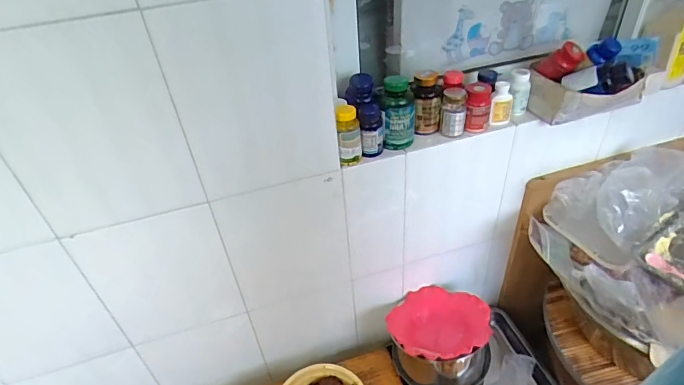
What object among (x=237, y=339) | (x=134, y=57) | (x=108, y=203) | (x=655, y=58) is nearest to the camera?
(x=134, y=57)

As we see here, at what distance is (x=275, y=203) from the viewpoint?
2.799ft

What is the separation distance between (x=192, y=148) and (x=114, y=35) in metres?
0.204

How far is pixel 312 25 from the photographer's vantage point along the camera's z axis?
68.3 cm

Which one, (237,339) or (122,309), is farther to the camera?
(237,339)

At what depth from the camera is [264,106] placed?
2.402ft

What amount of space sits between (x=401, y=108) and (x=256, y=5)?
33.4 centimetres

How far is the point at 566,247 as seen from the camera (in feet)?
3.138

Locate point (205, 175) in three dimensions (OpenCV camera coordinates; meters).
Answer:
(-0.242, -0.031, 0.758)

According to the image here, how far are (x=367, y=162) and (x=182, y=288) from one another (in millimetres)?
480

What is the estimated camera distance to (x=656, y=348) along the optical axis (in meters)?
0.777

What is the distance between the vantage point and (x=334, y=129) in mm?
799

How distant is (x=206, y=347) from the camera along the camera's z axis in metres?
1.047

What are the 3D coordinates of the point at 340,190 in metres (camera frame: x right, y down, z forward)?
(-0.003, -0.005, 0.873)

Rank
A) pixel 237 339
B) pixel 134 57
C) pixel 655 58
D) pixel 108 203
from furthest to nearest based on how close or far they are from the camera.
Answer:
1. pixel 237 339
2. pixel 655 58
3. pixel 108 203
4. pixel 134 57

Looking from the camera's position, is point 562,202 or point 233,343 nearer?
point 562,202

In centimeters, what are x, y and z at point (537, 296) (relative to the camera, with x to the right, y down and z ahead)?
(57.6, 30.5, 125.6)

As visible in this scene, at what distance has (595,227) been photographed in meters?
0.947

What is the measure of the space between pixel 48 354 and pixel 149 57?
692mm

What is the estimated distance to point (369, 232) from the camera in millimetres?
998

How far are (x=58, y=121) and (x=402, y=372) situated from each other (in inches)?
34.84

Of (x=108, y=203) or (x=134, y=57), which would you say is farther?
(x=108, y=203)

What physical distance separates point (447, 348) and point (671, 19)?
872mm
